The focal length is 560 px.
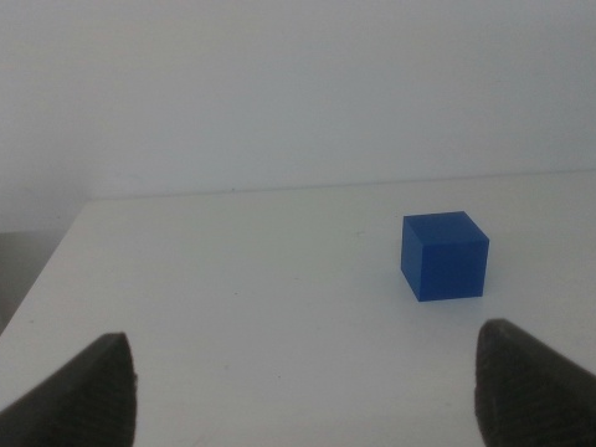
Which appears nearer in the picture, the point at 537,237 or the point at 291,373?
the point at 291,373

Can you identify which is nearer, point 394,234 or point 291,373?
point 291,373

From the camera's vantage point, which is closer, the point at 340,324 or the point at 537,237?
the point at 340,324

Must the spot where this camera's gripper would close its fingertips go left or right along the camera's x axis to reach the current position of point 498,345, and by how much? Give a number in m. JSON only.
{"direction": "right", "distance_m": 0.035}

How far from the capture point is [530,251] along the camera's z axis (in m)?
0.504

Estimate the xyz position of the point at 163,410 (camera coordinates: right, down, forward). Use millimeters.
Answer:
(-84, 116, 349)

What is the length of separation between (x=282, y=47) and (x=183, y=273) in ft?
0.816

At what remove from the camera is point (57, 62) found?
55.9 centimetres

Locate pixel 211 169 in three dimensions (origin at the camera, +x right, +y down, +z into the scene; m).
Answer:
(-0.095, -0.060, 0.620)

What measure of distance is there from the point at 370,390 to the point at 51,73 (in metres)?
0.440

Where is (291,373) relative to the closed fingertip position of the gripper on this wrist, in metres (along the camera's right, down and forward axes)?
(-0.007, 0.069, 0.256)

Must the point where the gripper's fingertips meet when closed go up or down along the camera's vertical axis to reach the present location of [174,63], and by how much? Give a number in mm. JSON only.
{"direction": "up", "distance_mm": 192}

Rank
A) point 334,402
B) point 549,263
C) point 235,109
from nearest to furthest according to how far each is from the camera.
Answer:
point 334,402 < point 549,263 < point 235,109

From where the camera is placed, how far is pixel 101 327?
0.426 m

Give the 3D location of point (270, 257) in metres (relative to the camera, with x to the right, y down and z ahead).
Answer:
(-0.025, 0.031, 0.507)

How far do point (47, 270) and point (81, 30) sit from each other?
0.234 m

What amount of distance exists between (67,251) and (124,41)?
0.213 m

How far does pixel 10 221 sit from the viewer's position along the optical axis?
2.069 feet

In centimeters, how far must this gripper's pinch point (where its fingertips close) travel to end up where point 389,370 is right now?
27.0

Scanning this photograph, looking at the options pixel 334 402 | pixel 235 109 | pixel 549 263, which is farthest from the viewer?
pixel 235 109

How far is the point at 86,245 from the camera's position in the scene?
0.546 metres

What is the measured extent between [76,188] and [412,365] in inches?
16.69

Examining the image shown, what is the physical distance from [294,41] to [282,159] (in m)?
0.126

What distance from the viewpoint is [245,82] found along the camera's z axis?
0.580m

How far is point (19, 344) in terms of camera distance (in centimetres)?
41.1

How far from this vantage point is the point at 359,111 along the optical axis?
0.603 meters

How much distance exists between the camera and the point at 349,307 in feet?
1.433
